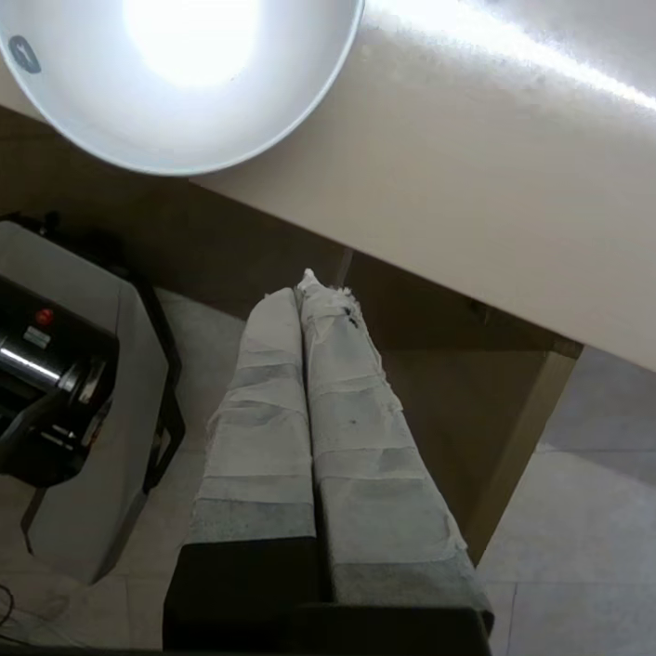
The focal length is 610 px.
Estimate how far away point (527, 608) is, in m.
1.42
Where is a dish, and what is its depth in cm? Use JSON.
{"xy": [175, 84], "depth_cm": 23.6}
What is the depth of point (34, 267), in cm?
99.9
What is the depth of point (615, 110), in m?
0.24
